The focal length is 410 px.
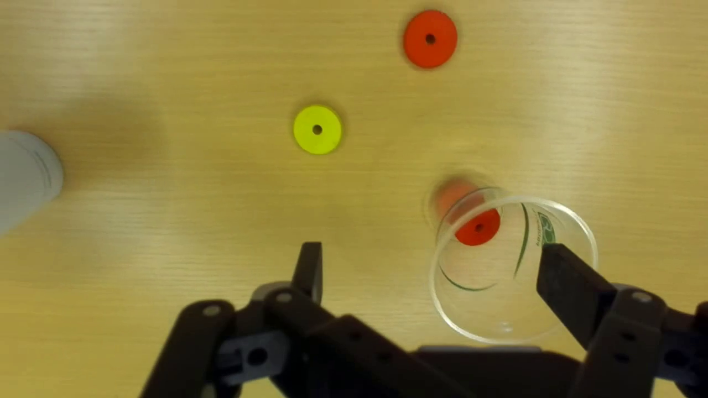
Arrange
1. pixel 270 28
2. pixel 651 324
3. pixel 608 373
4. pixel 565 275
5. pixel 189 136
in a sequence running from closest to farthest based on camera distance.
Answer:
pixel 608 373 → pixel 651 324 → pixel 565 275 → pixel 270 28 → pixel 189 136

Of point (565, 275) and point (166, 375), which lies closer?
point (166, 375)

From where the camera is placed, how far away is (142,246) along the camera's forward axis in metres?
0.344

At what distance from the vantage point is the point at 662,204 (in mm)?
331

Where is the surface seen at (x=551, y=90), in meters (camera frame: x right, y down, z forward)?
(0.144, -0.082, 0.299)

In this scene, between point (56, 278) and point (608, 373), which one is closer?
point (608, 373)

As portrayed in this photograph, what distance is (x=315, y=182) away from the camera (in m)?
0.324

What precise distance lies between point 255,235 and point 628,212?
309 millimetres

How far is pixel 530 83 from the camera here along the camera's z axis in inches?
11.71

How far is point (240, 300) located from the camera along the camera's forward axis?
1.191 ft

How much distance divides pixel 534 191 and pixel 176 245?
29.9 cm

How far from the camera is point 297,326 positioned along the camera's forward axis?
10.1 cm

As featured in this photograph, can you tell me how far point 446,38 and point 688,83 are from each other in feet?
0.606

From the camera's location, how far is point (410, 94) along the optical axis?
30.0cm

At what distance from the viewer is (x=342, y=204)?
13.02 inches

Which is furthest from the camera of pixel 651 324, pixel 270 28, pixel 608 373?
pixel 270 28

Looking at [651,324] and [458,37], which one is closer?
[651,324]

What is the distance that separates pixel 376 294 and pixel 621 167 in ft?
0.735

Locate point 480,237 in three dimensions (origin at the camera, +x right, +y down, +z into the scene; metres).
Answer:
(0.094, 0.027, 0.306)

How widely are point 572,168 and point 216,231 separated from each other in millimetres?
292

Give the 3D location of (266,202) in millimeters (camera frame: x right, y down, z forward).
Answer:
(-72, 1, 330)

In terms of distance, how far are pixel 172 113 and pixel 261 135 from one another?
6.7 centimetres

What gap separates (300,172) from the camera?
0.321 m
